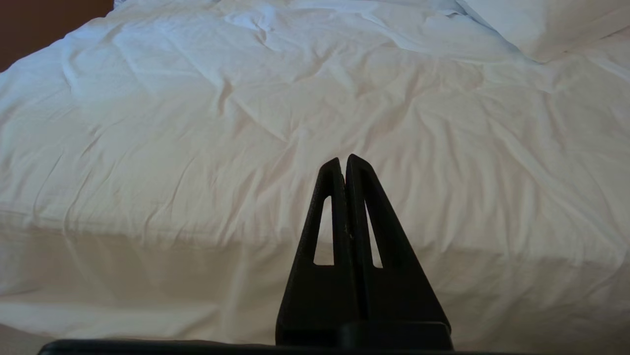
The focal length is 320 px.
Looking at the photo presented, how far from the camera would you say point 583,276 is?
33.7 centimetres

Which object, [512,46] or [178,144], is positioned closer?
[178,144]

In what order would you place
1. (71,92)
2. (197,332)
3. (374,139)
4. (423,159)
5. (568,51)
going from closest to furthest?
(423,159) < (374,139) < (197,332) < (71,92) < (568,51)

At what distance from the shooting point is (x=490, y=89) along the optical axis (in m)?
0.527

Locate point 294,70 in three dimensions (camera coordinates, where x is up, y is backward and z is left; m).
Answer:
(0.210, -0.599, 0.040)

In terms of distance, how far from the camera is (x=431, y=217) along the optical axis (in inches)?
13.95

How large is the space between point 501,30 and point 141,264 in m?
0.758

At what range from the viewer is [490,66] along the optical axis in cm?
59.6

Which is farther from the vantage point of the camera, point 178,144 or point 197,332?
point 197,332

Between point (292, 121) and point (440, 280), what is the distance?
0.950 ft

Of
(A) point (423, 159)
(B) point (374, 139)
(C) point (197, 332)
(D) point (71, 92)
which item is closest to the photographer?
(A) point (423, 159)

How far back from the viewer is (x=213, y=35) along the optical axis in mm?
737

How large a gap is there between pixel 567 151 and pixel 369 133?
253mm

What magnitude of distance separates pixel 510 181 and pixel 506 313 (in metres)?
0.158

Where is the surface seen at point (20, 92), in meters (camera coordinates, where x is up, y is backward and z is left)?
(0.157, -0.554, 0.517)

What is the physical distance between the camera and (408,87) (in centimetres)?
53.8

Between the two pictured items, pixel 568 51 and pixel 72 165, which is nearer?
pixel 72 165

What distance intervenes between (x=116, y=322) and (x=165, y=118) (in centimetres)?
33.8

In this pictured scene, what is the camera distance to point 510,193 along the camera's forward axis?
366 mm

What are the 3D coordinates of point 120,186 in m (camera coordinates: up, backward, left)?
(-0.005, -0.404, 0.249)

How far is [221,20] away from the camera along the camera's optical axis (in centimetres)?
81.6

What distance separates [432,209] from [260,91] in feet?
1.123

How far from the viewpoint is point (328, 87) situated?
0.544 metres
